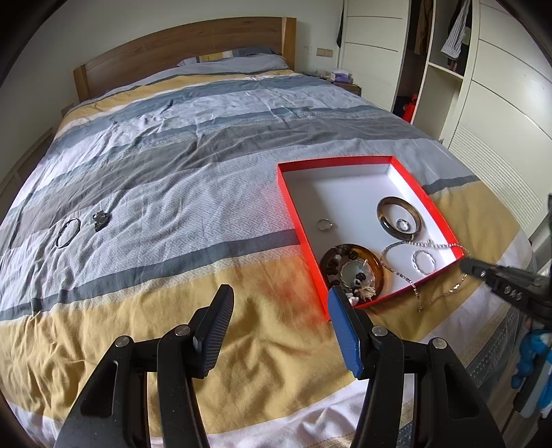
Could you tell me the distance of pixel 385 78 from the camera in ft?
3.85

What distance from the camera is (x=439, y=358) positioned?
0.155ft

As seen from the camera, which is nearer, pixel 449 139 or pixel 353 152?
pixel 353 152

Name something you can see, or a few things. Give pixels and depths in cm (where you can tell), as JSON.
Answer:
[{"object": "red box", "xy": [304, 220]}, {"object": "glossy brown bangle", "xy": [399, 216]}, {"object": "shiny metal chain", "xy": [397, 245]}, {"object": "bed", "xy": [193, 165], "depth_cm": 35.7}]

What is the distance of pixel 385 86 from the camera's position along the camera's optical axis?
47.91 inches

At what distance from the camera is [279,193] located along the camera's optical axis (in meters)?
0.30

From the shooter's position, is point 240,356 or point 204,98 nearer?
point 240,356

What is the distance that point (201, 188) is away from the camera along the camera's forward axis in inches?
12.38

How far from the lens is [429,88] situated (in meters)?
0.98

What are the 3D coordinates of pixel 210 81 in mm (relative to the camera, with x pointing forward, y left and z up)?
(978, 378, 821)

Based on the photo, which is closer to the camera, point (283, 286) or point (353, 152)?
point (283, 286)

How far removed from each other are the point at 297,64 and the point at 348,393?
2.12 metres

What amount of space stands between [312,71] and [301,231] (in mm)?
2028

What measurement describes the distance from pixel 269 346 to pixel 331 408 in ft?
0.27

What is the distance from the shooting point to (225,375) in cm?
14.5

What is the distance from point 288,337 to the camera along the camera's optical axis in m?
0.17

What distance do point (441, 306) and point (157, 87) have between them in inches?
58.32

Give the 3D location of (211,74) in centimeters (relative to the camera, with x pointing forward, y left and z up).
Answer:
(106.8, 41.5, 95.9)
